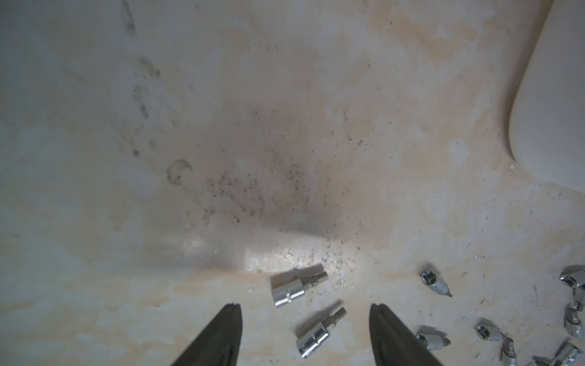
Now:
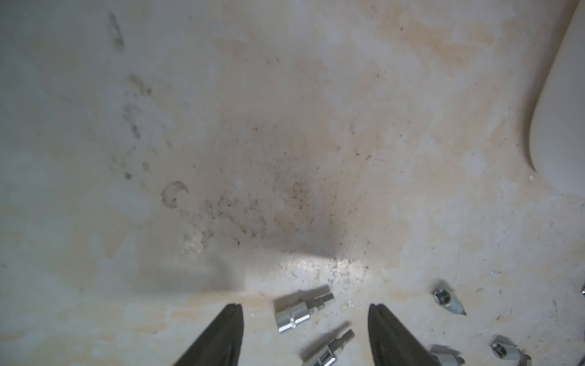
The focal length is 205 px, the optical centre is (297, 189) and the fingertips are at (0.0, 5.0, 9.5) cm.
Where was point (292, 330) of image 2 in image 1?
[287, 304]
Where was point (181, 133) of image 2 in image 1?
[186, 114]
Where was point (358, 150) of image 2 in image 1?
[351, 136]
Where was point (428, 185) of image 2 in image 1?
[416, 171]
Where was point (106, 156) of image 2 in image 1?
[116, 134]
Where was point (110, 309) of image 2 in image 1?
[115, 282]
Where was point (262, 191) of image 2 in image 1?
[261, 172]
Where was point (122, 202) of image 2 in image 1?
[129, 178]
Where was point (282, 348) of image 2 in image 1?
[278, 324]
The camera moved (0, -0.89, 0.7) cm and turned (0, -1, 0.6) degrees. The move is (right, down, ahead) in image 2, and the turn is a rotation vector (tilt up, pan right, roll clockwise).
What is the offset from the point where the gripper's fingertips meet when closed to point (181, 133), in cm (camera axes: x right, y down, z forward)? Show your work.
Same point in image 1: (186, 114)
Lens distortion: small
With the camera's turn undone = (186, 114) rotated by (0, 1, -0.6) degrees = (190, 116)
Disparity in y = 116 − 133 = -17 px
Pixels from centre = 116 − 189 = -73 px
Depth = (focal length × move down − pixels from centre × move ahead) / disparity = (205 × (-0.89) − (-73) × 0.7) / (-17) = (-182.45 − (-51.1)) / (-17) = -131.35 / (-17) = 7.7 cm
Right of the camera = (x − centre x) × depth / focal length = (181 − 297) × 7.7 / 205 = -4.4 cm
Down from the camera = (y − centre y) × depth / focal length = (133 − 189) × 7.7 / 205 = -2.1 cm
From the fingertips = (right, down, depth) − fingertips = (-4.4, -2.1, 7.7) − (0.0, 5.0, 9.5) = (-4.4, -7.1, -1.8) cm
Would the fingertips close on that exact spot? no
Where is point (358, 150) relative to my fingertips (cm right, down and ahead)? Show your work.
Same point in image 1: (351, 136)
Lens distortion: small
With the camera's turn undone = (351, 136) rotated by (0, 1, -0.6) degrees = (354, 135)
Disparity in y = 135 − 150 = -15 px
Pixels from centre = 135 − 189 = -54 px
Depth = (focal length × move down − pixels from centre × move ahead) / disparity = (205 × (-0.89) − (-54) × 0.7) / (-15) = (-182.45 − (-37.8)) / (-15) = -144.65 / (-15) = 9.6 cm
Right of the camera = (x − centre x) × depth / focal length = (358 − 297) × 9.6 / 205 = 2.9 cm
Down from the camera = (y − centre y) × depth / focal length = (150 − 189) × 9.6 / 205 = -1.8 cm
From the fingertips = (right, down, depth) − fingertips = (2.9, -1.8, 9.6) − (0.0, 5.0, 9.5) = (2.9, -6.8, 0.1) cm
Would the fingertips close on that exact spot? no
